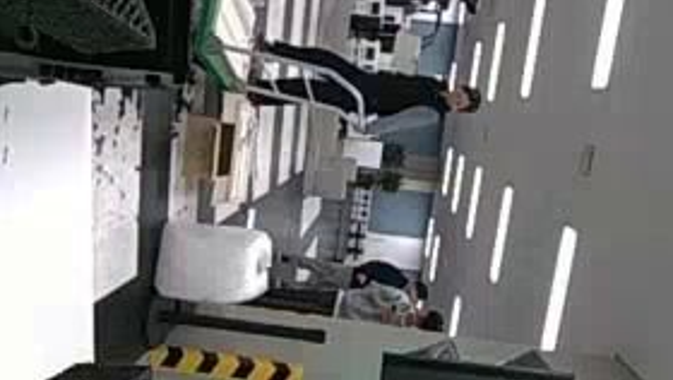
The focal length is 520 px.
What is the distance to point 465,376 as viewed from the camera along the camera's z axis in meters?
1.87

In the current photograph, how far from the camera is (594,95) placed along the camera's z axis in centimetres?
429.3

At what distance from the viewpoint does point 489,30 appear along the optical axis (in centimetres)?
951.1

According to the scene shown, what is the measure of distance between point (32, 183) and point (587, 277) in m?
4.06

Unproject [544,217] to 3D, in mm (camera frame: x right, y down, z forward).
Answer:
(2076, 278, 5131)

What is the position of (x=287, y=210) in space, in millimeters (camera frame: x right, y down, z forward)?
(-573, 245, 6163)

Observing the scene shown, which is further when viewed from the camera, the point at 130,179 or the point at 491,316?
the point at 491,316

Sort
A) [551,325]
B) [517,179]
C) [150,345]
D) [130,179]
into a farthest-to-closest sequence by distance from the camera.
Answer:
1. [517,179]
2. [551,325]
3. [150,345]
4. [130,179]

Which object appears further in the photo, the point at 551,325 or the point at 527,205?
the point at 527,205

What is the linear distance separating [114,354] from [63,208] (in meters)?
1.98

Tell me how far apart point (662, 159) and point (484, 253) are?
4.62 m

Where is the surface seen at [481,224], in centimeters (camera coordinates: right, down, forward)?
(224.8, 54.2, 797.4)

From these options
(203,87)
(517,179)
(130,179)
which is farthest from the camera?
(517,179)

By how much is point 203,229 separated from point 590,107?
341.6cm

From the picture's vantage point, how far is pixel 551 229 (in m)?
4.86

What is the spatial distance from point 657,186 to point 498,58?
5825mm

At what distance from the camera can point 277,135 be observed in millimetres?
5144

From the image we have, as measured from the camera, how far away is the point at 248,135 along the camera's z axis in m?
3.35

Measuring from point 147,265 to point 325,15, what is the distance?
17.078 feet

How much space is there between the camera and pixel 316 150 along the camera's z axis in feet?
23.66

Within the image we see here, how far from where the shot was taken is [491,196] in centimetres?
766.7

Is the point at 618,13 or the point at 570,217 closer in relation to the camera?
the point at 618,13

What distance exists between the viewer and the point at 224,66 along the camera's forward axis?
2.69 m
